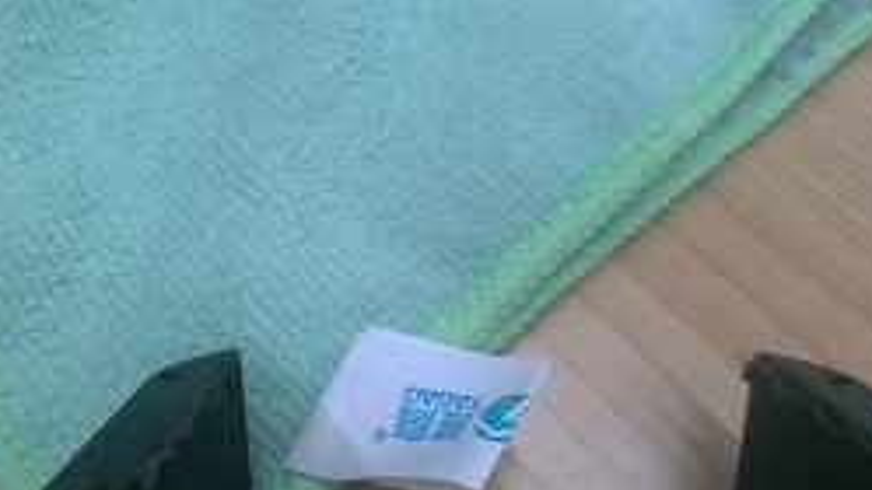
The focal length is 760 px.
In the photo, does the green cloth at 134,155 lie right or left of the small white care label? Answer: Left.
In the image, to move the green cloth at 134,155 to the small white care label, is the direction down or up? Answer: Down.
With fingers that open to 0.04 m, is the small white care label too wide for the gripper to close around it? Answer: No.
